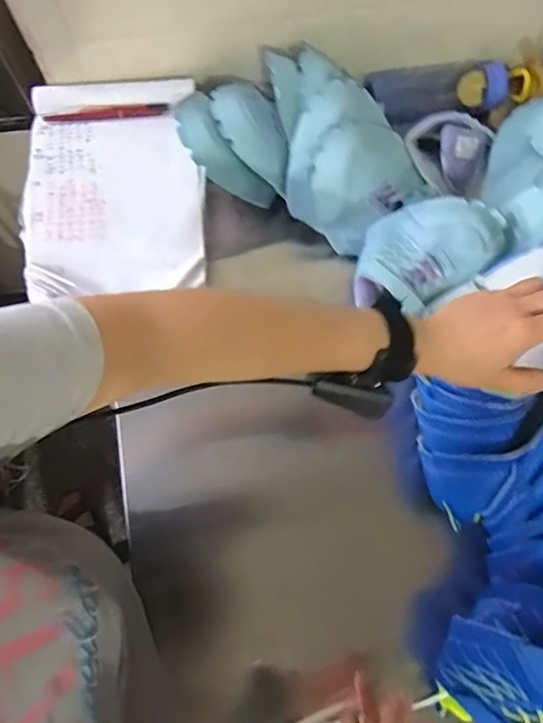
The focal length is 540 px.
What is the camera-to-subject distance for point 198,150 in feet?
1.901

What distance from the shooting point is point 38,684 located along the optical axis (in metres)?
0.231

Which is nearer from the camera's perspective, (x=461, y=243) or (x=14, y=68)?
(x=461, y=243)

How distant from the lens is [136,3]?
1.825 ft

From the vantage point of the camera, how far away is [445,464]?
548 mm

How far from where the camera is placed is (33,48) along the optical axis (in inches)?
23.32

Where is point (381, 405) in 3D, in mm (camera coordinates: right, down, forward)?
(92, 36, 460)

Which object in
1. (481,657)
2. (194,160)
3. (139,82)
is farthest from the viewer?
(139,82)

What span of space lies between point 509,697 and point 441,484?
186mm

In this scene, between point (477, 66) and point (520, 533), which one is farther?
point (477, 66)

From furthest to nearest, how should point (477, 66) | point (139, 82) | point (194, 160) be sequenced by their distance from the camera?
point (477, 66) > point (139, 82) > point (194, 160)

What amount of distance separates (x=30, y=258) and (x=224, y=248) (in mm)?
295

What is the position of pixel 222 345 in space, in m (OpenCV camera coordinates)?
(-0.035, -0.012, 0.376)

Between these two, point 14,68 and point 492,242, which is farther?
point 14,68

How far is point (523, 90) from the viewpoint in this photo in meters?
0.699

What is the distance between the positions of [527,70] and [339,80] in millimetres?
285

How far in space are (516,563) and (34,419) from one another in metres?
0.465

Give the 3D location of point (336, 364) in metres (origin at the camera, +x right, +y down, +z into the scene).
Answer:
(0.050, 0.001, 0.423)

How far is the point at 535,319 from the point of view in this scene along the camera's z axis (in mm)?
419

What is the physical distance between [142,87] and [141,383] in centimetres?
45.2

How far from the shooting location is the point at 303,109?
59.0 cm

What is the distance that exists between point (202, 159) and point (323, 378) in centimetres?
30.1

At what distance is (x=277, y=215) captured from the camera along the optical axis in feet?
2.429
